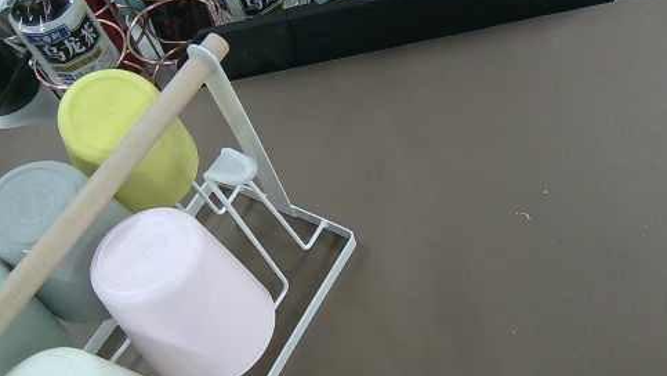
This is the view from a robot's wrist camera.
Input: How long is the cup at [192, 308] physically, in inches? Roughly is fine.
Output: ~4 inches.
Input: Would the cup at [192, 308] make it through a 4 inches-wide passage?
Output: Yes.
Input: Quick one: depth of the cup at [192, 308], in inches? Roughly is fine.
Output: ~12 inches.
